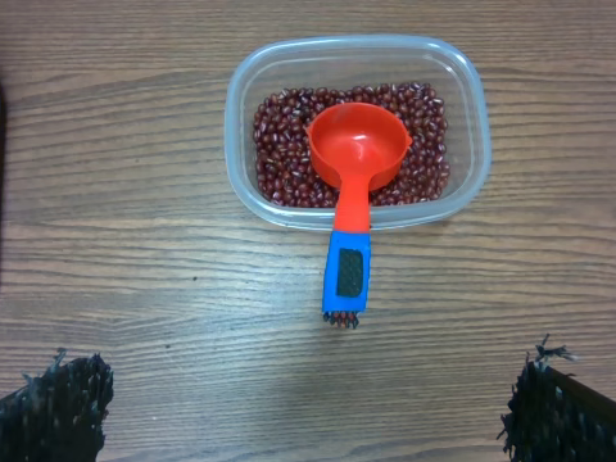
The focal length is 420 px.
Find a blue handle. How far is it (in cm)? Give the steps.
Location: (347, 265)
Endpoints: (343, 311), (351, 232)
Size in the image = sqrt((351 - 343)^2 + (311 - 232)^2) = 79 px
Real size: about 4.3 cm
Distance = focal length * real size / size in the image = 420 * 4.3 / 79 = 22.9 cm
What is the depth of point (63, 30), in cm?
33.4
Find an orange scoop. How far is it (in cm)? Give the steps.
Location: (358, 134)
Endpoints: (310, 144), (388, 183)
Size in the image = sqrt((388 - 310)^2 + (183 - 144)^2) = 87 px
Real size: about 5.8 cm
Distance = focal length * real size / size in the image = 420 * 5.8 / 87 = 28.0 cm
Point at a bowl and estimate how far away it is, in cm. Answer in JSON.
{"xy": [343, 62], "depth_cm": 26.9}
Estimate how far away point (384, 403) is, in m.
0.29
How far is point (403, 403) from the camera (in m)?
0.29
